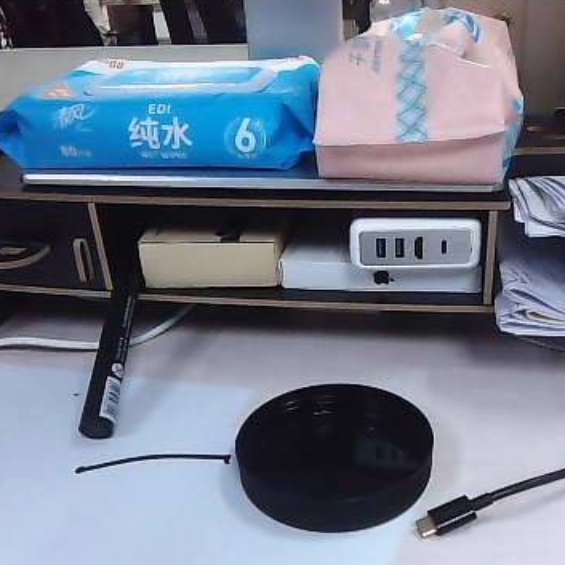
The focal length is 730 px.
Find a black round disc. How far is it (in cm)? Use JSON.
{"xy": [333, 456], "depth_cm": 37.1}
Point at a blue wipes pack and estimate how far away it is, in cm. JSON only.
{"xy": [109, 112], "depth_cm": 43.4}
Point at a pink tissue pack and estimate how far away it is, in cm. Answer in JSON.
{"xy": [418, 96], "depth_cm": 40.3}
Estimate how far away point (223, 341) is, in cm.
49.9
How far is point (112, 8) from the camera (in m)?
3.38
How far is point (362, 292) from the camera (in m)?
0.47
